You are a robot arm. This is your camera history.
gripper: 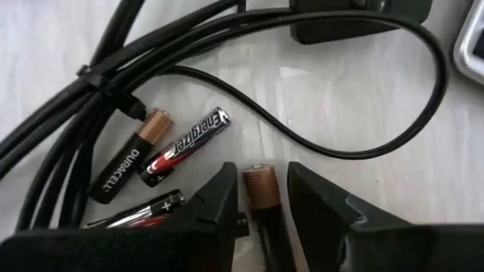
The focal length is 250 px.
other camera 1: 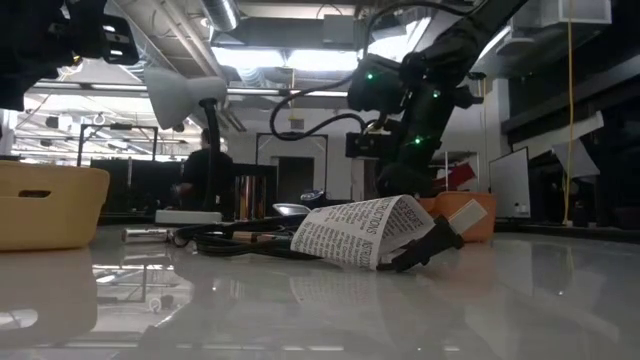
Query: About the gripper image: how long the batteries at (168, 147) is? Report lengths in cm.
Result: 4.4 cm
